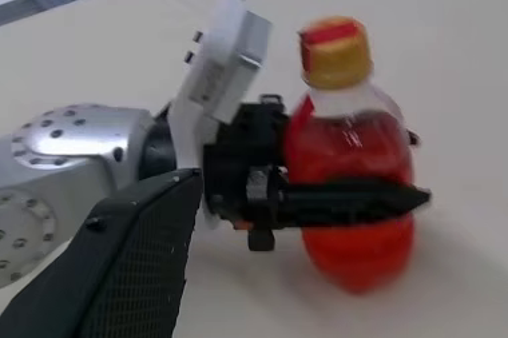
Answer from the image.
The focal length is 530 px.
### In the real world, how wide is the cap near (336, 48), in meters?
Just about 0.029 m.

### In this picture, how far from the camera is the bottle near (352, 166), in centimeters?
24.0 cm, roughly.

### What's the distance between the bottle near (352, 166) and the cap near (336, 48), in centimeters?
Around 5.6 cm.

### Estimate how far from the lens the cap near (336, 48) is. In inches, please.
About 8.5 in.

